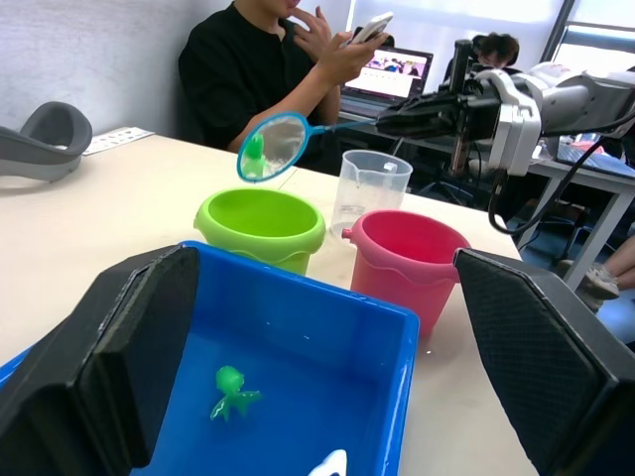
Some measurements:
the black sleeve at [216, 93] breadth ... 138 mm
real distance the lime green bucket at [272, 227] to the green fish at [230, 381] ... 203 mm
the black sleeve at [216, 93] maximum length ... 255 mm
distance camera to the pink bucket at [404, 268] ... 329 mm
